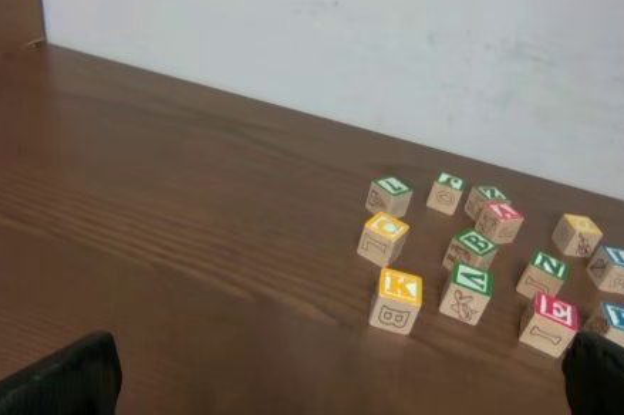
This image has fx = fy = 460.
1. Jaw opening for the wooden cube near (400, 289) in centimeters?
3.2 cm
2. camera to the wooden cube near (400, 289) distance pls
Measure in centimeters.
32.0 cm
